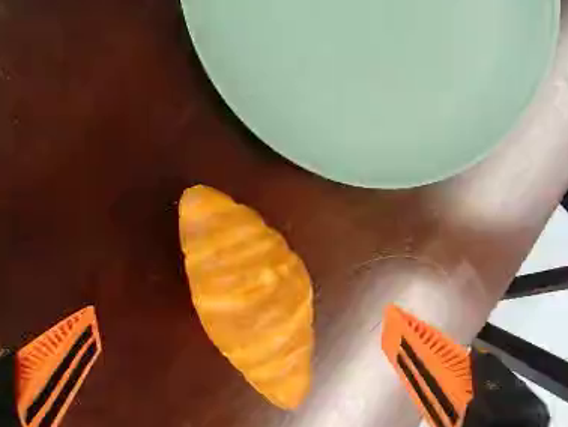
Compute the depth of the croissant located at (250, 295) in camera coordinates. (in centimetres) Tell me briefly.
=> Maybe 18.4 cm.
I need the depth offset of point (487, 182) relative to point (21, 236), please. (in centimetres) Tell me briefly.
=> by 8.7 cm
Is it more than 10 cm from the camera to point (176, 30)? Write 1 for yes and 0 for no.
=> 1
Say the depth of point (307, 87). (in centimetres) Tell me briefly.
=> Somewhere near 23.2 cm.
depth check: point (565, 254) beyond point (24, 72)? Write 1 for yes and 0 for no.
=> 1
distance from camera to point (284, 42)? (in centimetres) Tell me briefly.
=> 22.8 cm from the camera.
